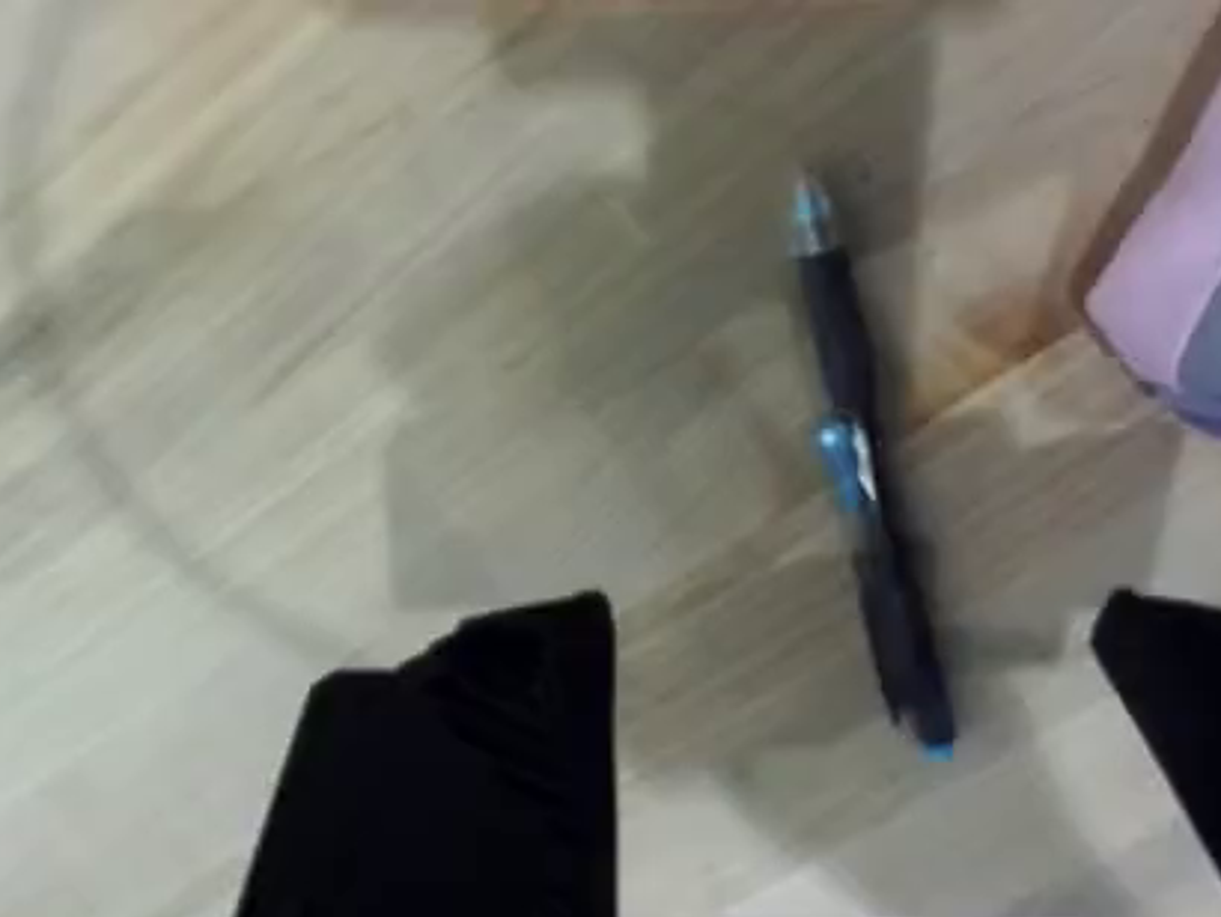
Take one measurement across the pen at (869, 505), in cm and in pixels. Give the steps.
Actual span ≈ 13.8 cm
Opposite edges: (801, 184), (919, 740)
Span in pixels = √((919 − 801)² + (740 − 184)²) = 568 px
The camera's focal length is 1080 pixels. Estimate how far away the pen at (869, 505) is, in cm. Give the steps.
Depth = focal length × actual span / span in pixels = 1080 × 13.8 / 568 = 26.2 cm
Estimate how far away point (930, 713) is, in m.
0.27
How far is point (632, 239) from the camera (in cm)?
23.6
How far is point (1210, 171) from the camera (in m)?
0.21
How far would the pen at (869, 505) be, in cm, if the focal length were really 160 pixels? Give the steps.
Depth = focal length × actual span / span in pixels = 160 × 13.8 / 568 = 3.9 cm
